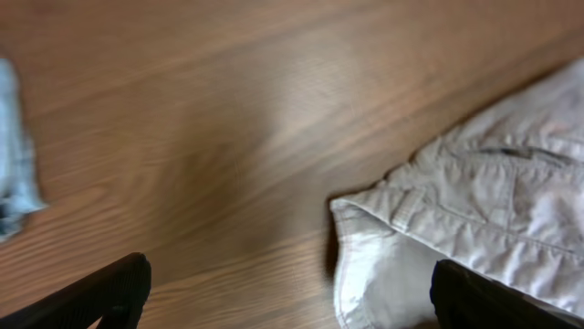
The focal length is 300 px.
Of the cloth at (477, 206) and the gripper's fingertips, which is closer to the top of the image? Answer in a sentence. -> The cloth at (477, 206) is nearer the top of the image than the gripper's fingertips.
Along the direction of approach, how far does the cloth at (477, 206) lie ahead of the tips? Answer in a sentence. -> The axial distance from the jaws to the cloth at (477, 206) is 20.3 centimetres.
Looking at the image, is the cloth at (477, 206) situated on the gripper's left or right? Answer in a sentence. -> To center on the cloth at (477, 206), the arm must translate right.
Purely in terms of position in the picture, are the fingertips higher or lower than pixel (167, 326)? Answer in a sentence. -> The fingertips are higher in the picture.
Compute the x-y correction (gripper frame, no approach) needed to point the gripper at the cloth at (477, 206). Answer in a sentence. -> The sideways and vertical offset from the gripper's axis to the cloth at (477, 206) is 20.4 centimetres to the right and 11.2 centimetres down.
